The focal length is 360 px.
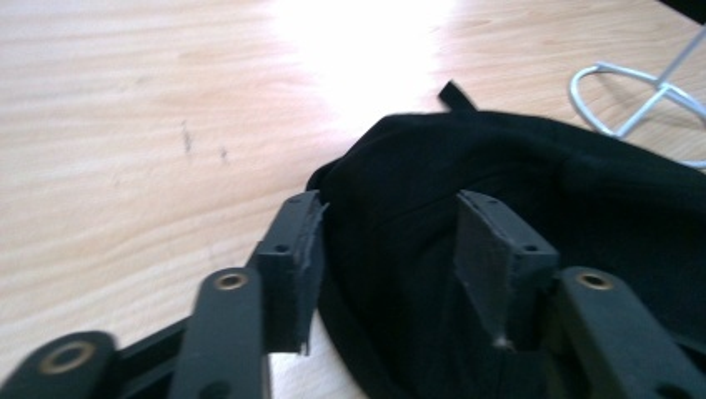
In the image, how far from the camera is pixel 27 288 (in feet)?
0.559

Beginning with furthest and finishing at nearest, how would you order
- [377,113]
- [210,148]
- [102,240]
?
[377,113] → [210,148] → [102,240]

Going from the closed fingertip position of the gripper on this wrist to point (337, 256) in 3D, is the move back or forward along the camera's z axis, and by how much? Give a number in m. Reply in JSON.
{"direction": "forward", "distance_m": 0.081}

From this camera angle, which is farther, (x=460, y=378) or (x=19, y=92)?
(x=19, y=92)

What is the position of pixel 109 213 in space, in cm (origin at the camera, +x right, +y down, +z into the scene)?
(-13.6, 0.8, 20.0)

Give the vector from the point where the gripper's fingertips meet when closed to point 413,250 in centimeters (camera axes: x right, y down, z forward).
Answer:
(2.0, 2.3, 6.5)

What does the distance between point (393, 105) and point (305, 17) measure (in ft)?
0.478

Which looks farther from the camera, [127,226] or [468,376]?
[127,226]

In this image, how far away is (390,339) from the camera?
17.0 cm

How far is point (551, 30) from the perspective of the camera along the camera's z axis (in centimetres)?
40.9

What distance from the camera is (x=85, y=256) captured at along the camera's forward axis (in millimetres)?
183

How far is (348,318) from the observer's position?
177 mm

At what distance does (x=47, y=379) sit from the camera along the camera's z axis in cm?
4.8

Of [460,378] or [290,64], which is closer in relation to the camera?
[460,378]

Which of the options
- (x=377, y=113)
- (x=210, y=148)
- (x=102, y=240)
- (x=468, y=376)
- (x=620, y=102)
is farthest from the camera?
(x=620, y=102)

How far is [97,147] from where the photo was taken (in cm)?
22.6

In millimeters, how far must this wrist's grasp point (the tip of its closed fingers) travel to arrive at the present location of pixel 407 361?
91

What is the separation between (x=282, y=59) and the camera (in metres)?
0.307

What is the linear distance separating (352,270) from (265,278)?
0.117 m

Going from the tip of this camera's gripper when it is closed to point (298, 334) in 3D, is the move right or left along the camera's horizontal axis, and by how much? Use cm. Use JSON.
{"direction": "left", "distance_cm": 2.1}

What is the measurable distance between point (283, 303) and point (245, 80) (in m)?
0.249

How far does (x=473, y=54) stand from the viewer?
354 mm

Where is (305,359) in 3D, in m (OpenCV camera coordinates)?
(-0.022, 0.075, 0.168)

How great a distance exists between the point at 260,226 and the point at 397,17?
28.6cm

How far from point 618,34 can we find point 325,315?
0.487 m

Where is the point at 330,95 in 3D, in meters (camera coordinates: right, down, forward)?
(-0.018, -0.083, 0.287)
